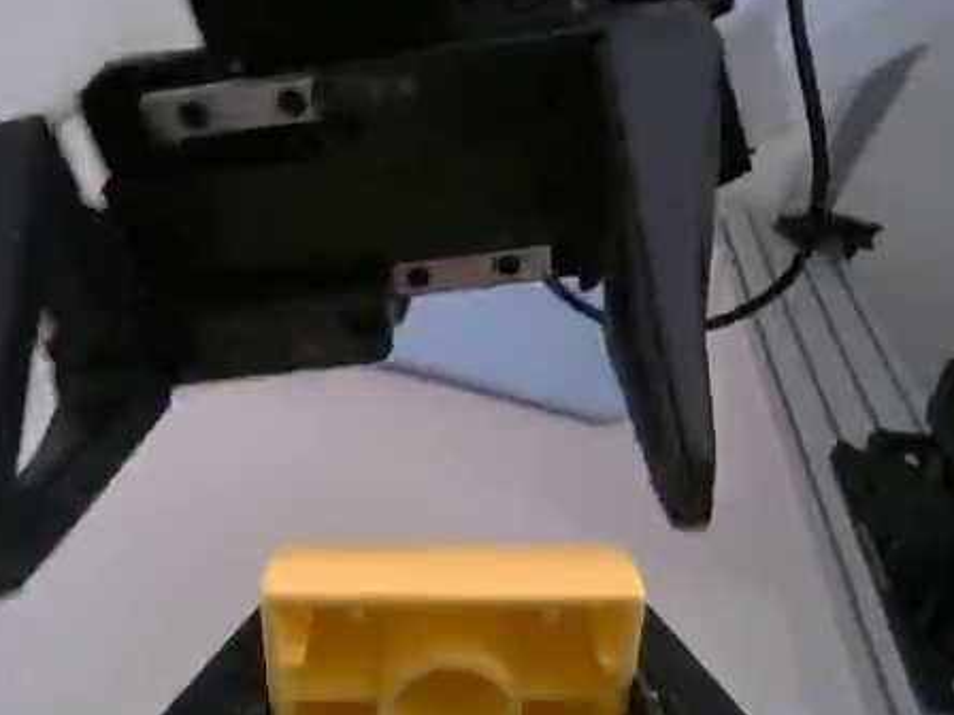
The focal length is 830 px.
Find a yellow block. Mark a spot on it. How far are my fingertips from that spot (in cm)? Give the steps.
Where the fingertips would meet: at (450, 637), depth ≈ 9.5 cm
Yellow block: at (454, 671), depth ≈ 7.0 cm
Ahead = object depth - fingertip depth = 7.0 - 9.5 = -2.5 cm
Right of the fingertips ≈ 0.0 cm
Down from the fingertips ≈ -0.6 cm
Total distance = sqrt(ahead^2 + right^2 + down^2) = sqrt((-2.5)^2 + 0.0^2 + (-0.6)^2) = 2.6 cm
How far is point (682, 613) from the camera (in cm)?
50.6
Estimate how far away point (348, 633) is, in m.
0.070
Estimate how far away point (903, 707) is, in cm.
46.8
